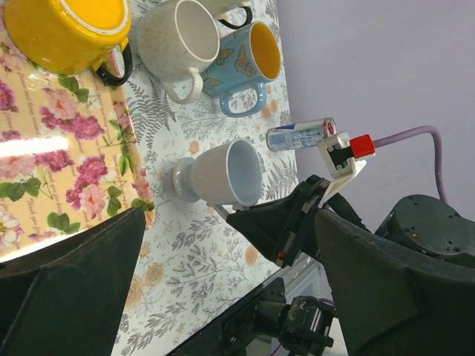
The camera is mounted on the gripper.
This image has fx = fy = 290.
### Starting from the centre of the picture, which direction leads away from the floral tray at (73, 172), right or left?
Right.

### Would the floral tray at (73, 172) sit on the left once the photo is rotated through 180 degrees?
No.

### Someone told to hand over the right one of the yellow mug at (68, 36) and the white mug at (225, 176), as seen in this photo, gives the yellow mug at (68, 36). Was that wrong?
Yes.

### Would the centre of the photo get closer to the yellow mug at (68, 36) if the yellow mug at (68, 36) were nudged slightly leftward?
No.

